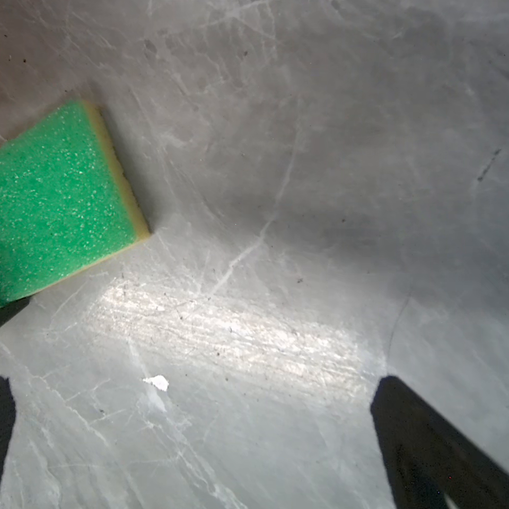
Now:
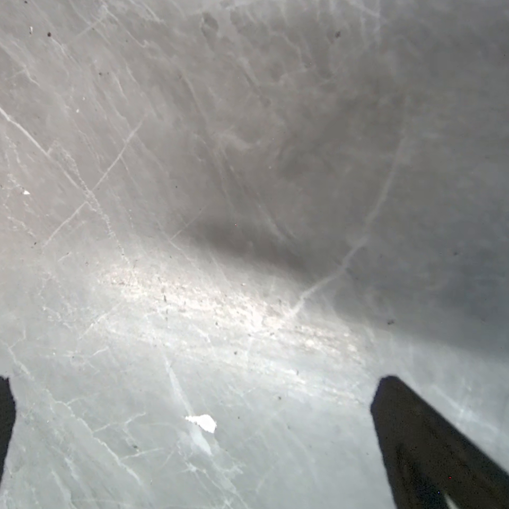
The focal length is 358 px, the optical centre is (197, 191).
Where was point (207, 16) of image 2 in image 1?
[147, 42]
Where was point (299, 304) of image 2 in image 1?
[229, 271]
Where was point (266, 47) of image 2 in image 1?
[193, 65]
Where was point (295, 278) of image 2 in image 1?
[225, 249]
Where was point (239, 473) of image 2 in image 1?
[189, 425]
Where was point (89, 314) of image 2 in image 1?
[60, 294]
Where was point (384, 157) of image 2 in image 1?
[285, 147]
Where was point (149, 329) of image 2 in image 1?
[110, 303]
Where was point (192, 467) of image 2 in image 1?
[150, 424]
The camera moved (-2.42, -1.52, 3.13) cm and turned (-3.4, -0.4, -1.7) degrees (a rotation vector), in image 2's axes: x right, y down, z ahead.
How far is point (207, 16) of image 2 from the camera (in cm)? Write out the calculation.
Same point in image 1: (147, 42)
Lens distortion: small, but non-square pixels can throw off triangulation
Depth by eye ≈ 13.6 cm
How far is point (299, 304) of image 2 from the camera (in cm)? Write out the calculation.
Same point in image 1: (229, 271)
Lens distortion: small, but non-square pixels can throw off triangulation
Depth by eye ≈ 13.8 cm
